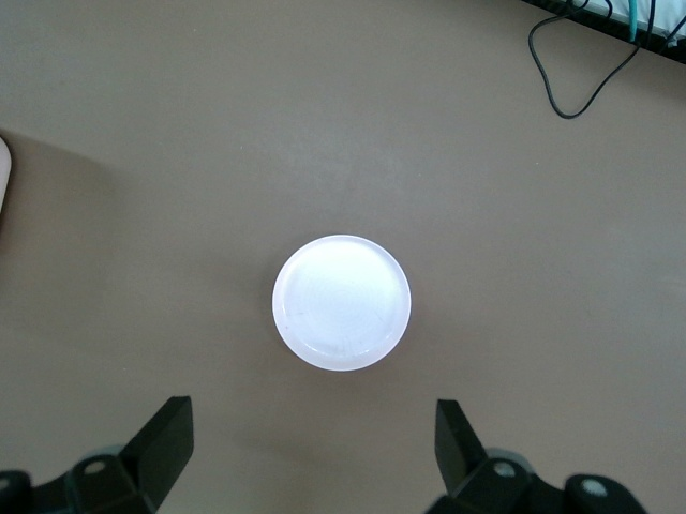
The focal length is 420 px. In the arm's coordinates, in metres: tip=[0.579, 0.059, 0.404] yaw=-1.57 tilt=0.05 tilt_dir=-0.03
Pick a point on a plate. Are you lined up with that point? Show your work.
Plate: at (341, 304)
Going straight down, the gripper lands at: (334, 282)
Gap right in the picture ≈ 0.009 m
Gap up in the picture ≈ -0.031 m
Picture right, in the arm's axes = (cos(yaw), sin(yaw)) = (cos(-1.57), sin(-1.57)) = (0.001, -1.000)
Picture up, in the arm's axes = (-sin(yaw), cos(yaw)) = (1.000, 0.001)
Move = gap right * picture right + gap up * picture up = 0.009 * (0.001, -1.000) + (-0.031) * (1.000, 0.001) = (-0.031, -0.009) m
Target = tip + move = (0.579, 0.059) + (-0.031, -0.009) = (0.548, 0.050) m
Distance to move = sqrt((-0.031)^2 + (-0.009)^2) = 0.032 m
Lined up (within 0.02 m)? 0.032 >= 0.02, so no
